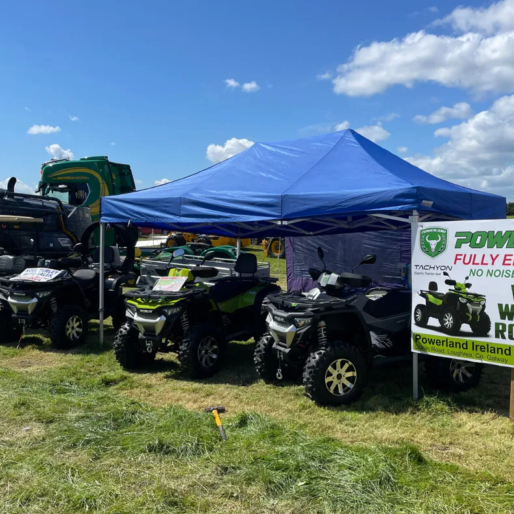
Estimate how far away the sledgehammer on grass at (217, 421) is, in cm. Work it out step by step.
Endpoints: (208, 406), (227, 439)
Physical size ≈ 32.2 cm
Size in the image = √((227 - 208)² + (439 - 406)²) = 38 px
Focal length ≈ 530 px
Distance = focal length · physical size / size in the image = 530 · 32.2 / 38 = 449.1 cm
